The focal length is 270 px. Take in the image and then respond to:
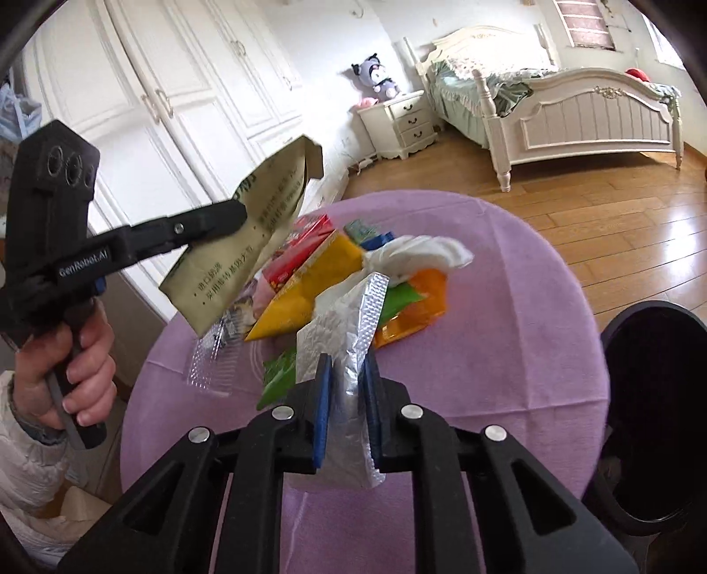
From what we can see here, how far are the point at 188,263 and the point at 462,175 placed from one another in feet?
6.178

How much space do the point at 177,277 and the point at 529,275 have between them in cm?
24.7

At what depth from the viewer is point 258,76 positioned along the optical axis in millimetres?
1194

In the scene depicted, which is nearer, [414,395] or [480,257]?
[414,395]

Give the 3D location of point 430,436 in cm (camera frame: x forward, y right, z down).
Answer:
(6.4, 2.3, 3.9)

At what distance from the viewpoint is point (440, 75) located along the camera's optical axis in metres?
2.106

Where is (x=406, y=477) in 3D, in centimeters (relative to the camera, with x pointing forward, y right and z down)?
(12.8, 3.4, 10.5)

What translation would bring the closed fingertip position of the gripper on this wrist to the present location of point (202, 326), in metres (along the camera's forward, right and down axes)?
(0.005, -0.081, -0.019)

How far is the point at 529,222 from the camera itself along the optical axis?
3.306ft

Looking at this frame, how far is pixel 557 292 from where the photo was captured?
15.8 cm

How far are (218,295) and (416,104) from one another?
2.856m

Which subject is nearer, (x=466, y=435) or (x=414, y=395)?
(x=466, y=435)

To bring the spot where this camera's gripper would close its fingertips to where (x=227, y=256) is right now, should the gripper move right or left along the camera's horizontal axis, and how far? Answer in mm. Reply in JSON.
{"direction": "left", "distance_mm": 65}

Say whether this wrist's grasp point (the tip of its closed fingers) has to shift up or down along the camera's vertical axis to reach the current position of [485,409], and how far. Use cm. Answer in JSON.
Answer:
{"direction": "down", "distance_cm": 3.1}

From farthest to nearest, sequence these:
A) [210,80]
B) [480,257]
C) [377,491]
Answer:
[210,80] → [480,257] → [377,491]

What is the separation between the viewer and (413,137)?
7.478ft

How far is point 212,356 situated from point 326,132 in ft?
7.812

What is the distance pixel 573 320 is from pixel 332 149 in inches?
95.28

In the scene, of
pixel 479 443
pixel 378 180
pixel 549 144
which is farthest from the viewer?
pixel 378 180

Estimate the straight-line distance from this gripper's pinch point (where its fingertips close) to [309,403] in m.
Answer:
0.049

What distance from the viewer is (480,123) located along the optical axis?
1.235 metres

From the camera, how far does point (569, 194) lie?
100.0 cm

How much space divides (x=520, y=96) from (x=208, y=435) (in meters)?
1.625

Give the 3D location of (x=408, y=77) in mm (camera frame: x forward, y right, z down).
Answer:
(2365, 719, -2535)

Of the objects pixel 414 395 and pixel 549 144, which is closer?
pixel 414 395

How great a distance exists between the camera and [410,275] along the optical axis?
0.190 m

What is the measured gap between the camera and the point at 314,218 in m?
0.365
